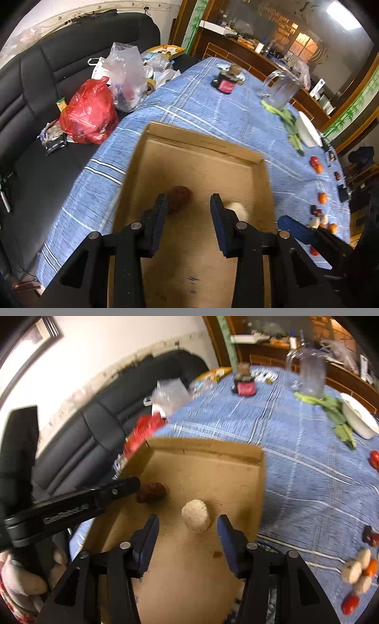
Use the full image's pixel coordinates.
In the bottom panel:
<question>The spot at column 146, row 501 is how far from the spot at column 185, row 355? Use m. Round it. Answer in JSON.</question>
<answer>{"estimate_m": 1.21}</answer>
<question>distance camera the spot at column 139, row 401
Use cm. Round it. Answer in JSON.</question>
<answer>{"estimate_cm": 86}</answer>
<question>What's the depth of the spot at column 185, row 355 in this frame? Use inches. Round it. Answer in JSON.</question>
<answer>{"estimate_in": 34}</answer>
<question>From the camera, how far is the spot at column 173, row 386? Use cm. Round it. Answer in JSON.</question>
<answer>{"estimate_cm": 64}</answer>
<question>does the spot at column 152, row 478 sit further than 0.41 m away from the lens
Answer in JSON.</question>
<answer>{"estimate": false}</answer>
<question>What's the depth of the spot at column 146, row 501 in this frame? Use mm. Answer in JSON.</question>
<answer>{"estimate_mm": 209}</answer>
